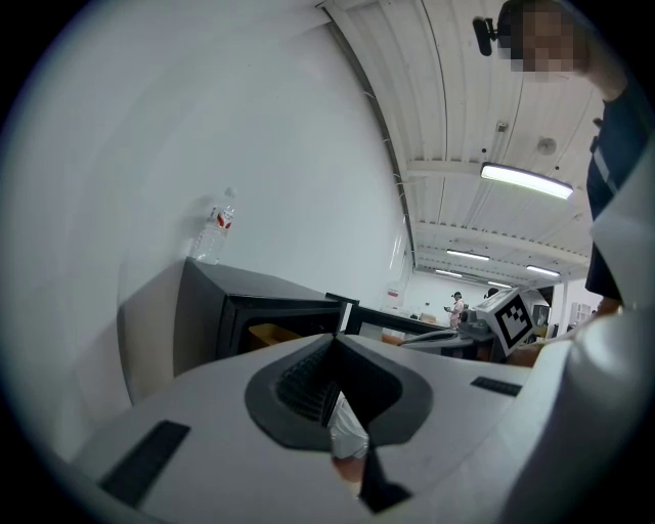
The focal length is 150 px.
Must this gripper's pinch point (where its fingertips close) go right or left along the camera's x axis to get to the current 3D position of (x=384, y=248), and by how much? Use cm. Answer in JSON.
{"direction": "right", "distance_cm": 73.2}

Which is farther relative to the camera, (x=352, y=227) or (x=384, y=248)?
(x=384, y=248)

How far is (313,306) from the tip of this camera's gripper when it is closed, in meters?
0.234

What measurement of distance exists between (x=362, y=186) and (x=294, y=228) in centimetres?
81.6

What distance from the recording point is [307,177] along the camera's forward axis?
71.5 cm

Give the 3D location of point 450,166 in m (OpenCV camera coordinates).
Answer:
(1.523, -1.186, 1.469)

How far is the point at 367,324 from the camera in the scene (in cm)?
44.1

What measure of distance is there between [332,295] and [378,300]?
200.8cm

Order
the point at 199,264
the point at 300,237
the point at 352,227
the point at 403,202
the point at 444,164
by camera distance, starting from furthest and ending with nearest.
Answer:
the point at 403,202, the point at 444,164, the point at 352,227, the point at 300,237, the point at 199,264

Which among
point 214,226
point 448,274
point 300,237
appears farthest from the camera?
point 448,274

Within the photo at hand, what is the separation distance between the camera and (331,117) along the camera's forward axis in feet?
2.432

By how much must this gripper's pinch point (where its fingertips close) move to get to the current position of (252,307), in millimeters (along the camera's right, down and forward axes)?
(-122, 16, 98)

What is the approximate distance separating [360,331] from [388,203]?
6.098 feet

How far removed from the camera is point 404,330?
1.311ft

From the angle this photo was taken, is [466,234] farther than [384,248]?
Yes

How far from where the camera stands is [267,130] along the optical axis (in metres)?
0.481

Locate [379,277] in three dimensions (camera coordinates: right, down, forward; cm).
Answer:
(68.5, 24.7, 207.9)

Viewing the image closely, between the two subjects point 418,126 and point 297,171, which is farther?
point 418,126

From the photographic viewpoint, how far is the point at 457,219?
2.624 meters

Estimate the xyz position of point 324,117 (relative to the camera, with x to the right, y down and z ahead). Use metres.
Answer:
(-0.028, -0.829, 0.703)

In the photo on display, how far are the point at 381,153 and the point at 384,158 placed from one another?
0.357 ft

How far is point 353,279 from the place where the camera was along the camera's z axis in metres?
1.377

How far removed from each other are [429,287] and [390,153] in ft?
16.369

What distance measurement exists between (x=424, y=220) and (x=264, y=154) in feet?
12.180

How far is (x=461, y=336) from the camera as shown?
17.8 centimetres

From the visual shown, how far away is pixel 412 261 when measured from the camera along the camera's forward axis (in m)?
5.326

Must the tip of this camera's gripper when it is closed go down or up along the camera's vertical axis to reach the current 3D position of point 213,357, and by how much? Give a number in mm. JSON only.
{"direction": "down", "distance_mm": 87}
